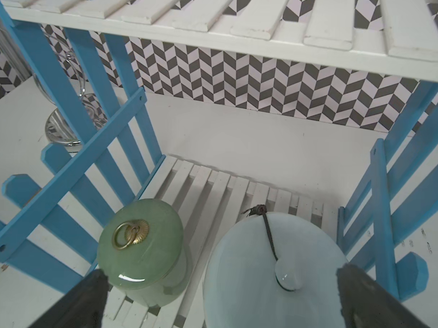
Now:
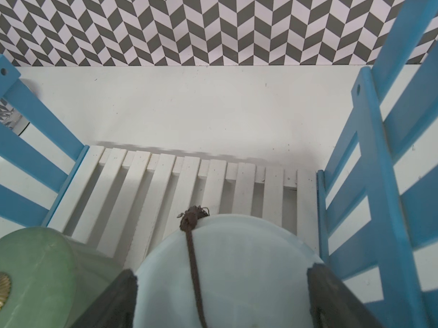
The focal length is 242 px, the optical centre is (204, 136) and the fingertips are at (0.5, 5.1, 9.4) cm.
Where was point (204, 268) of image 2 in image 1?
[274, 233]
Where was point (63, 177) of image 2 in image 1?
[147, 175]
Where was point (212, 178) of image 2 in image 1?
[257, 197]
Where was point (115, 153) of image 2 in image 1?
[185, 165]
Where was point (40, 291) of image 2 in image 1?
[165, 235]
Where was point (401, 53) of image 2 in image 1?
[405, 130]
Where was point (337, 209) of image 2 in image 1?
[351, 234]
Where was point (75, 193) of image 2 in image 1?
[154, 188]
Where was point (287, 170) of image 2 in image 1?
[315, 202]
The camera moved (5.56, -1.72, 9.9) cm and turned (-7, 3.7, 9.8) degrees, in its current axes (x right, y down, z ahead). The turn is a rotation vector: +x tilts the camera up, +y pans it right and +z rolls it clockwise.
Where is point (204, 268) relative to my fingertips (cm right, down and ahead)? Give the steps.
In image 1: (274, 233)
Lens distortion: small
Without the rotation = (274, 233) rotated by (7, -3.7, -9.8) degrees = (267, 188)
Disparity in y = 188 − 268 = -80 px
Pixels from centre = 188 − 136 = 52 px
Depth = (focal length × move down − pixels from centre × move ahead) ÷ disparity = (242 × (-1.72) − 52 × 9.9) ÷ (-80) = (-416.24 − 514.8) ÷ (-80) = -931.04 ÷ (-80) = 11.6 cm
Right of the camera ≈ 0.0 cm
Down from the camera ≈ 5.9 cm
From the fingertips = (right, down, depth) − fingertips = (0.0, 5.9, 11.6) − (0.5, 5.1, 9.4) = (-0.5, 0.8, 2.2) cm
Between the fingers? no
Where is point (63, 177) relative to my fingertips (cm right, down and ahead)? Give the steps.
In image 1: (147, 175)
Lens distortion: small
Without the rotation = (147, 175) rotated by (7, -3.7, -9.8) degrees = (136, 156)
Disparity in x = 136 − 63 = 73 px
Pixels from centre = 136 − 204 = -68 px
Depth = (focal length × move right − pixels from centre × move ahead) ÷ disparity = (242 × 5.56 − (-68) × 9.9) ÷ 73 = (1345.52 − (-673.2)) ÷ 73 = 2018.72 ÷ 73 = 27.7 cm
Right of the camera ≈ -16.3 cm
Down from the camera ≈ 4.4 cm
From the fingertips = (right, down, depth) − fingertips = (-16.3, 4.4, 27.7) − (0.5, 5.1, 9.4) = (-16.8, -0.7, 18.3) cm
Between the fingers? no
